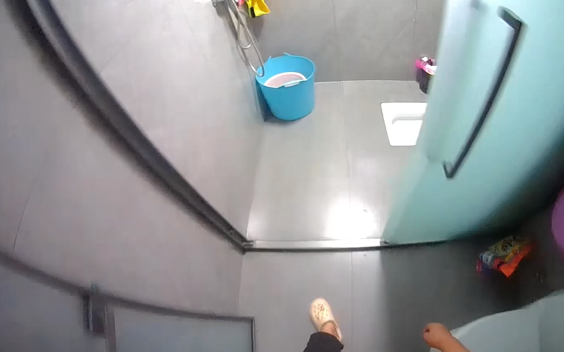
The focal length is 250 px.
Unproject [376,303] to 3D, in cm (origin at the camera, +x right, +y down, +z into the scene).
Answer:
(45.9, 63.5, 107.3)

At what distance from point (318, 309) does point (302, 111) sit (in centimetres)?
130.2

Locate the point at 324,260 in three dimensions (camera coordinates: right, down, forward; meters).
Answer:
(0.214, 0.438, 1.253)

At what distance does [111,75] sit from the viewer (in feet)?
1.711

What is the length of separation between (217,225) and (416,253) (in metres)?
1.005

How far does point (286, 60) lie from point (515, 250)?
1809 millimetres

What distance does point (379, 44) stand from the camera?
1.652m

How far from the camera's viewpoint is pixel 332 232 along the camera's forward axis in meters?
1.307

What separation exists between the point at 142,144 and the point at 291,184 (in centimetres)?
98.7

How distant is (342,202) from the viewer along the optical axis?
4.605ft

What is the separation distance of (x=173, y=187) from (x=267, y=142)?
1015 millimetres

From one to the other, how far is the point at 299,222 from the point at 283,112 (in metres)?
0.808

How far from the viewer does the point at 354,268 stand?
119.6 centimetres

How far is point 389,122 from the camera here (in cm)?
165.2

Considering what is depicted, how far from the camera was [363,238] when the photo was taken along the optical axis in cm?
126.4

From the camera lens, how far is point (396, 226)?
964 mm

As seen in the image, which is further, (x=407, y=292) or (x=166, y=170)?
(x=407, y=292)

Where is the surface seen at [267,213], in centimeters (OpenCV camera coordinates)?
(-8.1, 21.3, 143.6)

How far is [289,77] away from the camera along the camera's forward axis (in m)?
1.634
